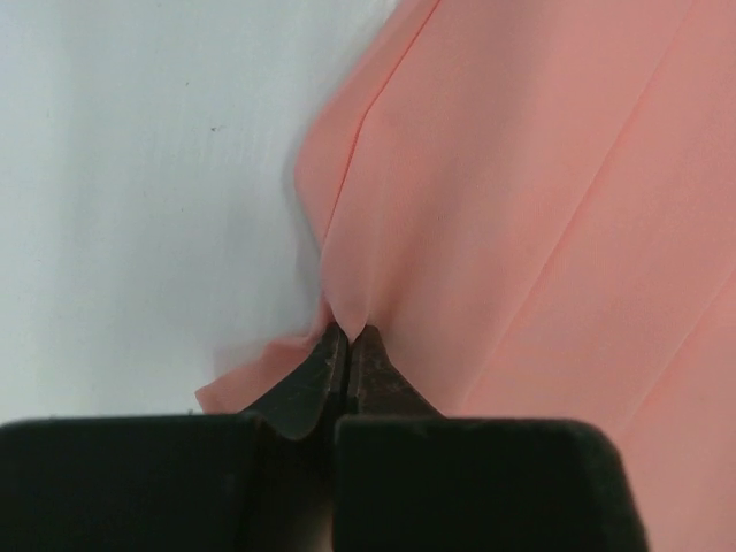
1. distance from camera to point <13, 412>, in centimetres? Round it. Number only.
16
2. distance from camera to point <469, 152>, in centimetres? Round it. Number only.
13
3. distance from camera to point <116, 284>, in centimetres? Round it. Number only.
15
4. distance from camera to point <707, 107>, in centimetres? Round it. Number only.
13
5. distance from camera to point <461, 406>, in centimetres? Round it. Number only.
15
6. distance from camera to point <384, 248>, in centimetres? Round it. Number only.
14
